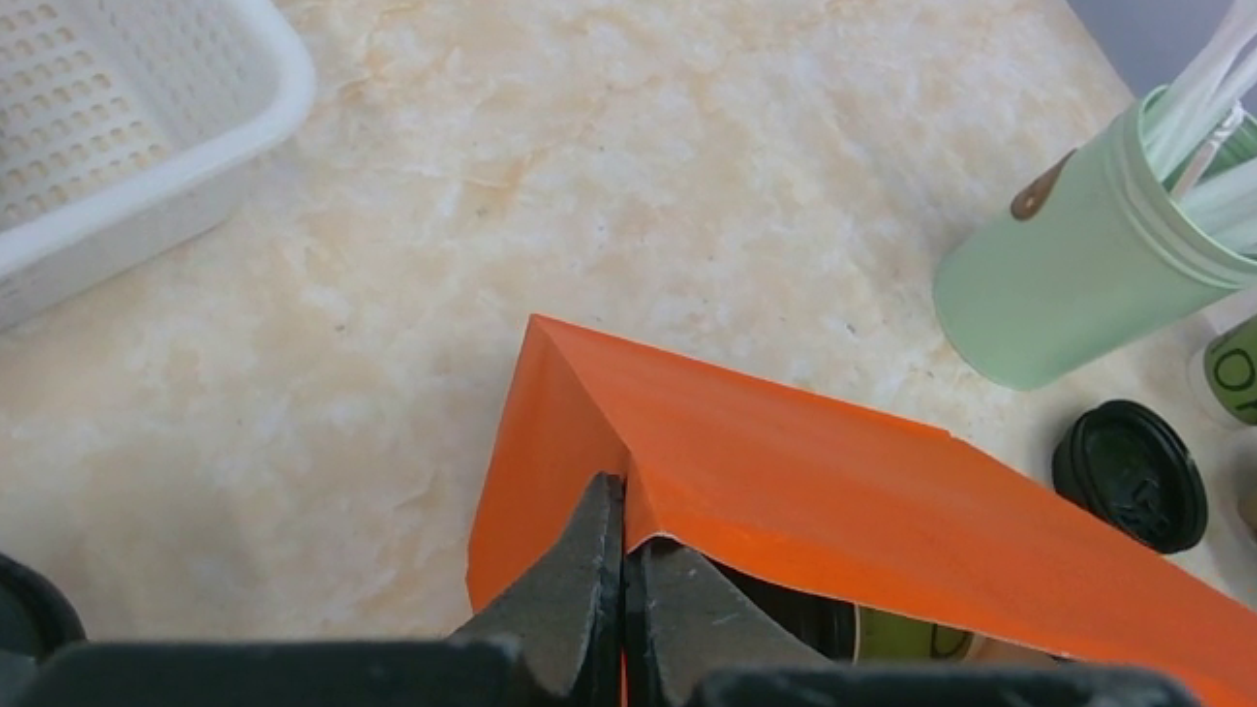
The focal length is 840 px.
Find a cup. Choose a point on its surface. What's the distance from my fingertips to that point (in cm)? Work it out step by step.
Where the fingertips would meet: at (625, 500), depth ≈ 14.9 cm
Cup: at (1093, 264), depth ≈ 42.4 cm
Ahead = object depth - fingertip depth = 42.4 - 14.9 = 27.5 cm
Right of the fingertips ≈ 23.8 cm
Down from the fingertips ≈ -8.4 cm
Distance = √(ahead² + right² + down²) = √(27.5² + 23.8² + (-8.4)²) = 37.3 cm
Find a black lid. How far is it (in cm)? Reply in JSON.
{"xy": [1122, 463], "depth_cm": 49.6}
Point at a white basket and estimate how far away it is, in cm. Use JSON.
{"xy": [136, 70], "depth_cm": 40.5}
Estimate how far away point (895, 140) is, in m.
0.568
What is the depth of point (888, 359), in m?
0.496
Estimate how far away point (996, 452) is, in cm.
49.5
